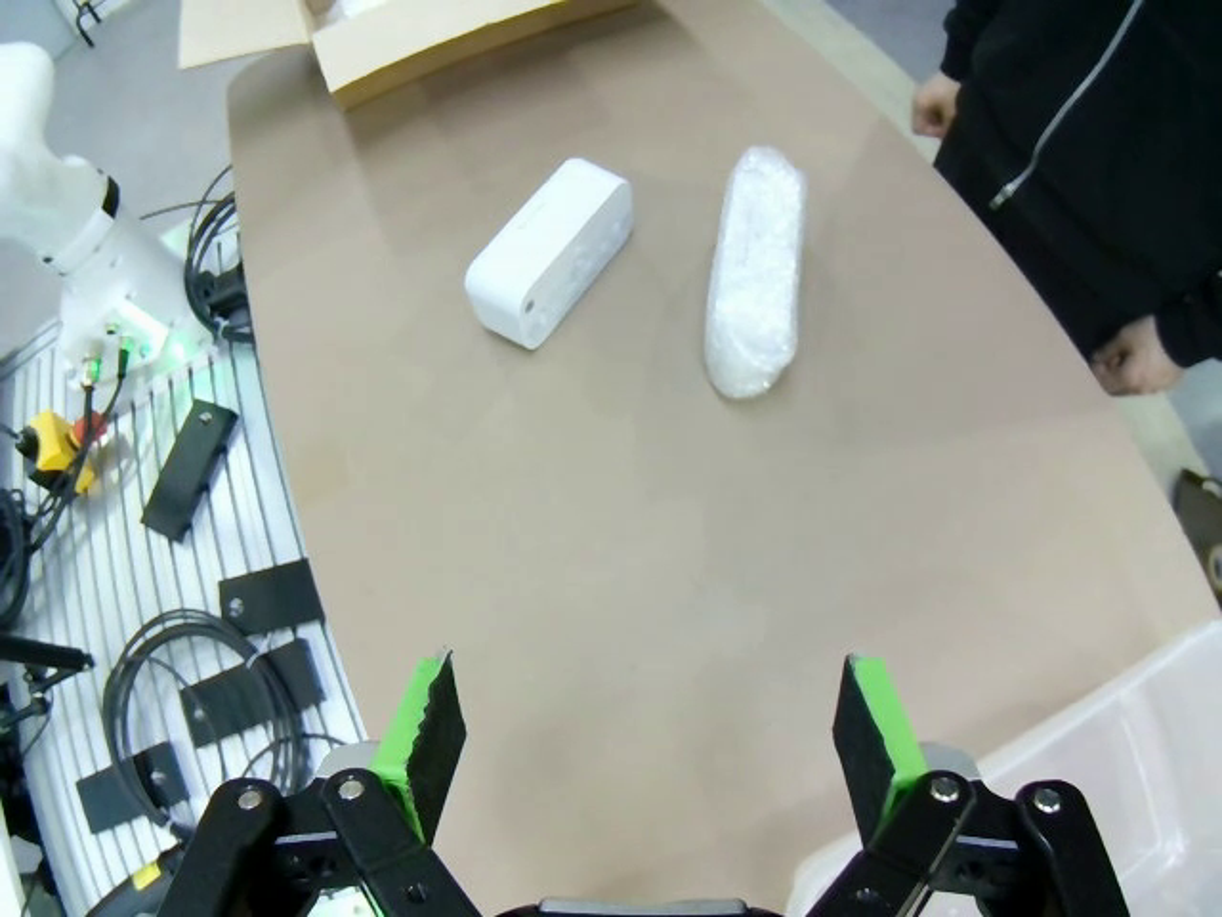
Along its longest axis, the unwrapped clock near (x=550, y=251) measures six inches.
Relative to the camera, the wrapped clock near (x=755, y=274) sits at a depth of sixteen inches.
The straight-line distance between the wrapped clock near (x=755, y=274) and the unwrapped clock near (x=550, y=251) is five inches.
